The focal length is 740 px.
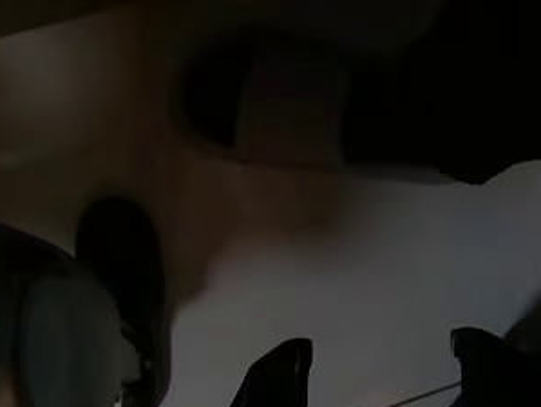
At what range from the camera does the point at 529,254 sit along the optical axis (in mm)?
629

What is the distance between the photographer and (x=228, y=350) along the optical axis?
603mm

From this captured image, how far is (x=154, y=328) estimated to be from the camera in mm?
577

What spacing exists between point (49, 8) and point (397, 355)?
0.383 metres

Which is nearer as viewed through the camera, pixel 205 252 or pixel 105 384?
pixel 105 384

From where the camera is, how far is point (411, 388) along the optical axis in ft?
2.041

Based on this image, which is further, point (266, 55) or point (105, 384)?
point (266, 55)

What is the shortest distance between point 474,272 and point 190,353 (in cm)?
25.2

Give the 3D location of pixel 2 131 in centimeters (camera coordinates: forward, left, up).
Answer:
(57.7, 20.2, 5.4)

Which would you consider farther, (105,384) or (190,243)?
(190,243)

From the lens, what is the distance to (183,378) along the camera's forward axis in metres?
0.602

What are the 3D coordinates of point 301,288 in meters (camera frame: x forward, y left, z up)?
(0.604, -0.026, -0.070)

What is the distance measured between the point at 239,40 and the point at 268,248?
0.165m

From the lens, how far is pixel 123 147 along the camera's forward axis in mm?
583

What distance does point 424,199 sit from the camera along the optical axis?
24.03 inches

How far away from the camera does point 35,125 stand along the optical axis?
0.578m

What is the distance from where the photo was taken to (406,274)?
614 millimetres

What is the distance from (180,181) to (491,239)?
0.884ft

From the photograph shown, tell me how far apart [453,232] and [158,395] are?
27.9cm

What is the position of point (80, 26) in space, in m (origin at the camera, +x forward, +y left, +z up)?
(0.573, 0.142, 0.133)

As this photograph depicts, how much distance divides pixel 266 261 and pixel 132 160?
0.133 m
